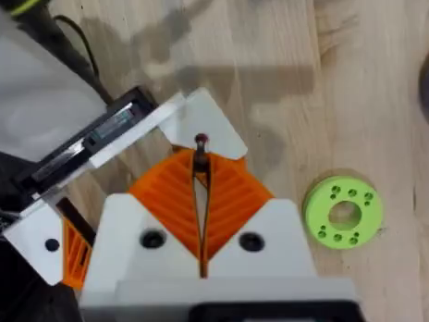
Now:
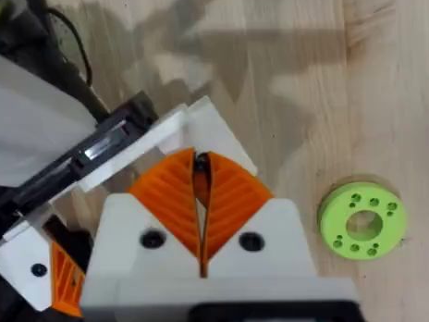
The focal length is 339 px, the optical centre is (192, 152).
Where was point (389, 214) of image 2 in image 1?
[367, 203]
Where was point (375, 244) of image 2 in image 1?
[356, 233]
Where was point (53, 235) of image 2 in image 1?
[65, 213]
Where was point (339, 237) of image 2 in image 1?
[323, 227]
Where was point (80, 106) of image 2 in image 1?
[92, 91]
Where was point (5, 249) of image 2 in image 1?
[22, 225]
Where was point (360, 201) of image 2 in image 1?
[339, 192]
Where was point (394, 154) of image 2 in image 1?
[367, 149]
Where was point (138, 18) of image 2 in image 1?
[134, 29]
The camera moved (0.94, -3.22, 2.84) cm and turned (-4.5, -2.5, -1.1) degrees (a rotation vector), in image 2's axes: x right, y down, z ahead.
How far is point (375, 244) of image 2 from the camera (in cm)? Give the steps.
Match in image 1: (356, 233)
Lens distortion: small
Without the rotation = (356, 233) rotated by (4.5, 2.5, 1.1) degrees = (370, 210)
Shift in y = 210 - 244 = -34 px
Pixels from centre = 210 - 152 = 58 px
Depth = (focal length × move down - pixels from centre × move ahead) / shift = (339 × (-3.22) - 58 × 2.84) / (-34) = (-1091.58 - 164.72) / (-34) = -1256.3 / (-34) = 36.9 cm
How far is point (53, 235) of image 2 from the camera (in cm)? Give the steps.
Match in image 1: (65, 213)
Lens distortion: small
Without the rotation = (65, 213) rotated by (4.5, 2.5, 1.1) degrees = (82, 183)
Shift in y = 183 - 235 = -52 px
Pixels from centre = 183 - 152 = 31 px
Depth = (focal length × move down - pixels from centre × move ahead) / shift = (339 × (-3.22) - 31 × 2.84) / (-52) = (-1091.58 - 88.04) / (-52) = -1179.62 / (-52) = 22.7 cm
